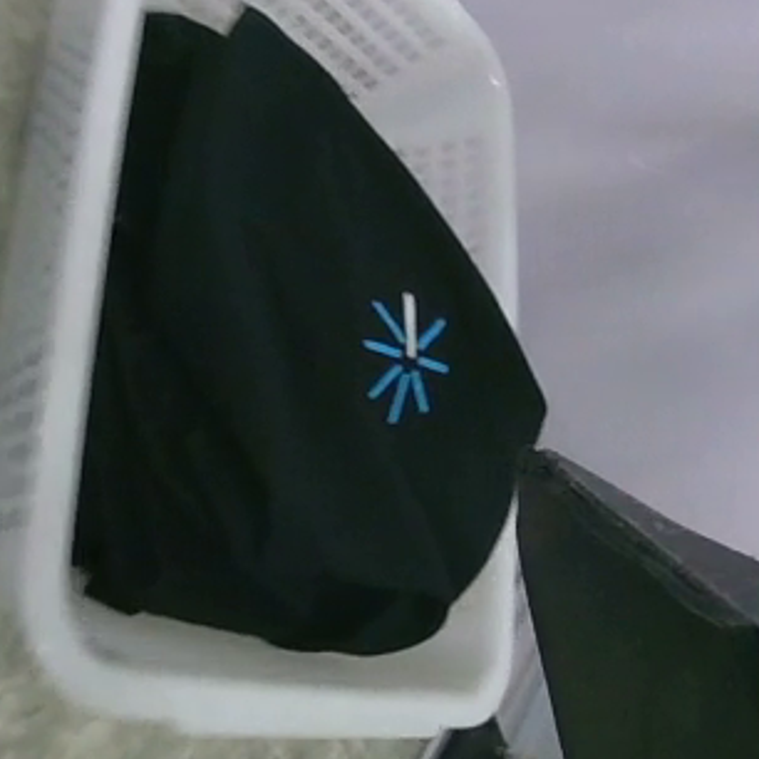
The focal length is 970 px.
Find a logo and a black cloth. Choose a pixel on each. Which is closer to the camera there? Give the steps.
Logo: pixel (405, 378), depth ≈ 39.4 cm
Black cloth: pixel (298, 479), depth ≈ 34.6 cm
Compare the depths: 34.6 < 39.4
Answer: black cloth
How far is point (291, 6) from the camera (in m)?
0.472
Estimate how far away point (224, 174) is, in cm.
35.5
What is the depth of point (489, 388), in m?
0.424
